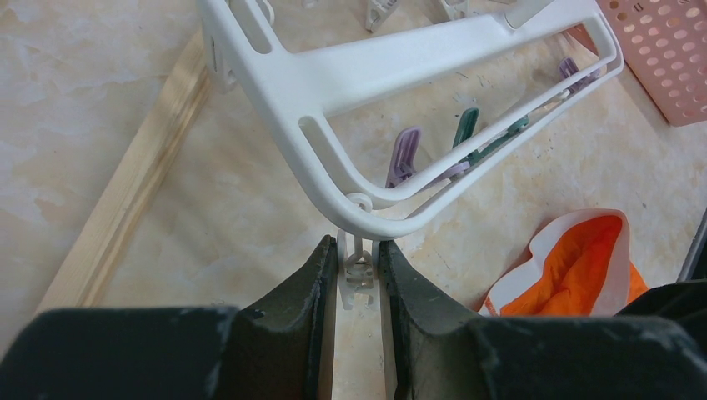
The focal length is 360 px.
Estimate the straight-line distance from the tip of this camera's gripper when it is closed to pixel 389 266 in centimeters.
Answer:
3.8

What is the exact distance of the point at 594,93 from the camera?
37.1cm

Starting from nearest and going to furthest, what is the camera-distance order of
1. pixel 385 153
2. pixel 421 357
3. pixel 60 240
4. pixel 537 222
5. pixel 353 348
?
1. pixel 421 357
2. pixel 60 240
3. pixel 353 348
4. pixel 385 153
5. pixel 537 222

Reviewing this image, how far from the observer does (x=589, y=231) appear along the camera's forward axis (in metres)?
0.302

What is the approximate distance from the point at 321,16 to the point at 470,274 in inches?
8.83

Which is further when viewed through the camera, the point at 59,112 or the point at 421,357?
the point at 59,112

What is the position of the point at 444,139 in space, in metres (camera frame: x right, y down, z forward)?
(0.068, -0.048, 0.288)

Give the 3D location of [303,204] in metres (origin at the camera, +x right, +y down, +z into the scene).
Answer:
(-0.036, 0.003, 0.237)

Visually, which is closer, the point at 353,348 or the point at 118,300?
the point at 118,300

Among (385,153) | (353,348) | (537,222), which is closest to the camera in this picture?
(353,348)

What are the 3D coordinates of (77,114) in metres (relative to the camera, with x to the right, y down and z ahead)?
(-0.154, -0.047, 0.195)

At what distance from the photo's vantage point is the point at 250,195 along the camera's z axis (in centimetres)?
22.5

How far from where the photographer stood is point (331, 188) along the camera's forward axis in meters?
0.119

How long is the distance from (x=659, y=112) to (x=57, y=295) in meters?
0.560

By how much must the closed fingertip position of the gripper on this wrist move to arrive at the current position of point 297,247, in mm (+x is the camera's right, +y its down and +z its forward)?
(-40, 11, 83)

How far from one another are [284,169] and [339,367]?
0.134m

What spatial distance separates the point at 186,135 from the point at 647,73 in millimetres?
463

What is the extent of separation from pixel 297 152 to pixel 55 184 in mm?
156

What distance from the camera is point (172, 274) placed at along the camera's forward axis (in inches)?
7.99

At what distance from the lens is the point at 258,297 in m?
0.219

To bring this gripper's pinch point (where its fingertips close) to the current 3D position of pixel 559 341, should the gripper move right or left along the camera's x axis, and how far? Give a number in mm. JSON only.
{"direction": "right", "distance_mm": 18}

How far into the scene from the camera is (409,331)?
0.075m

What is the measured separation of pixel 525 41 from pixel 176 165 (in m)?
0.235

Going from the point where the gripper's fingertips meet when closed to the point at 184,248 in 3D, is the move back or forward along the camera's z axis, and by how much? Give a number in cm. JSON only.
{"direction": "forward", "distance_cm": 5.8}

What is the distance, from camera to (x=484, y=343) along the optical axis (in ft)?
0.122

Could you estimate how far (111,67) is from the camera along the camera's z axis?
0.203 meters
